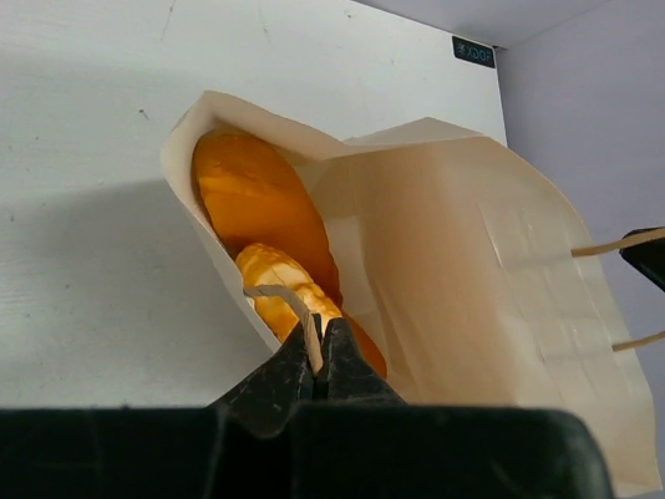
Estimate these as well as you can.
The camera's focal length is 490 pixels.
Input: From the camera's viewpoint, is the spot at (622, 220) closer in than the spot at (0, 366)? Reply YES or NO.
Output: NO.
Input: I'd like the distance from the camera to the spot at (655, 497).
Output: About 28.6 in.
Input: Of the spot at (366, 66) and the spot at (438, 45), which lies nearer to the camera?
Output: The spot at (366, 66).
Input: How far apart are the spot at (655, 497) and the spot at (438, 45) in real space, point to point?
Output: About 30.3 in.
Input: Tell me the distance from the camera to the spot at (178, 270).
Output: About 17.7 in.
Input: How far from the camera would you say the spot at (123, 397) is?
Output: About 16.0 in.
